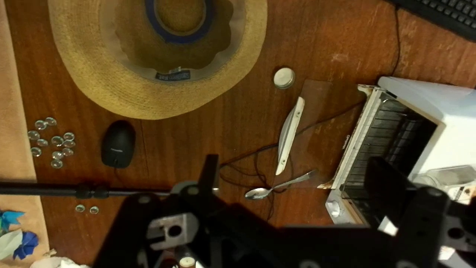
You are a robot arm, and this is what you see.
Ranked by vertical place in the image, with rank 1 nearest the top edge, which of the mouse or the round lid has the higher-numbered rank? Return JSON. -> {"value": "the mouse"}
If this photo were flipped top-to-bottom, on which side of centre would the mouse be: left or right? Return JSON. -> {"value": "left"}
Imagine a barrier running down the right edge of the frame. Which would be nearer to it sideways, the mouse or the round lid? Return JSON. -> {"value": "the round lid"}
